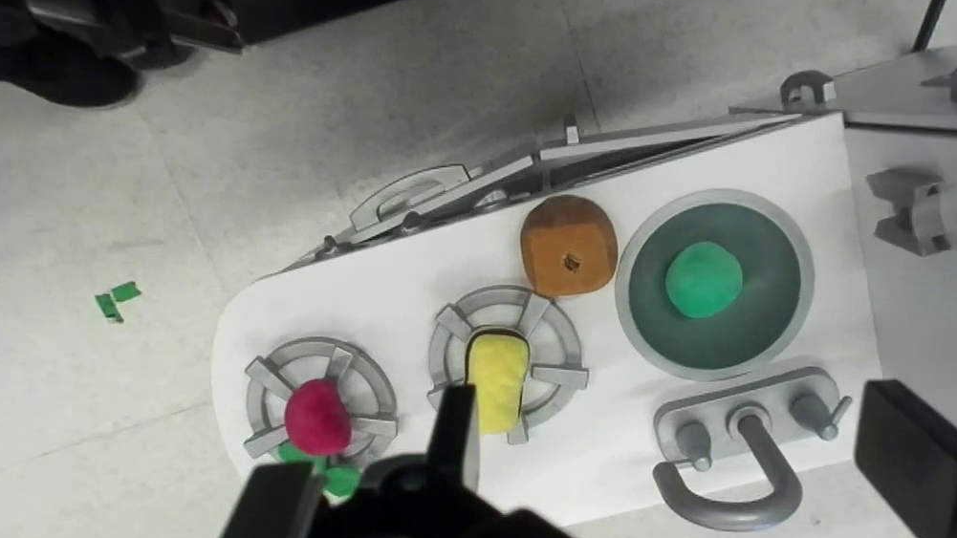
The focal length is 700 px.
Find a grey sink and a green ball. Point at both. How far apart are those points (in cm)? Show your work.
Grey sink: pixel (699, 352), depth ~ 59.5 cm
Green ball: pixel (705, 281), depth ~ 58.1 cm
Offset across the image ~ 5.9 cm
Depth offset = 59.5 - 58.1 = 1.4 cm
Straight-line distance = sqrt(offset across the image**2 + depth offset**2) = sqrt(5.9**2 + 1.4**2) = 6.1 cm
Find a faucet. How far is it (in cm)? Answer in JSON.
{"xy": [733, 515], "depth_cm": 47.0}
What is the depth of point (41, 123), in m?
0.993
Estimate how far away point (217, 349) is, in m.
0.618
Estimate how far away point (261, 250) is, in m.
1.057
